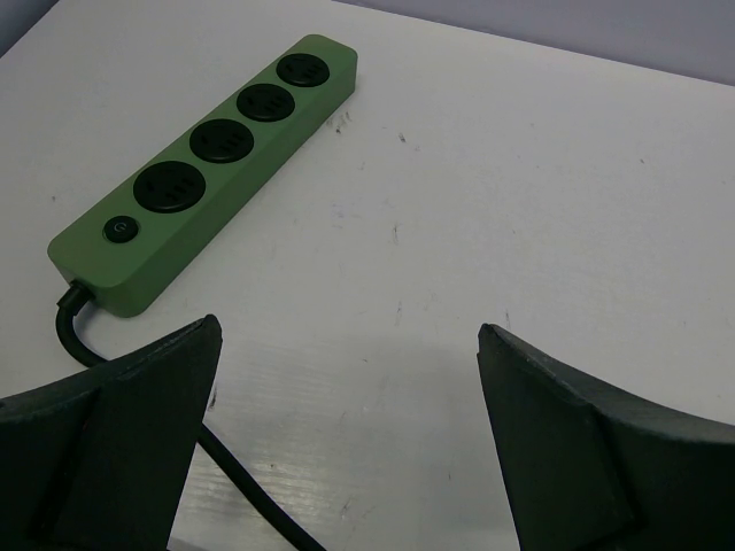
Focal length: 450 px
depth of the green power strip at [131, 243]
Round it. roughly 22 centimetres
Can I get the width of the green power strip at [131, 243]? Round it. roughly 5 centimetres
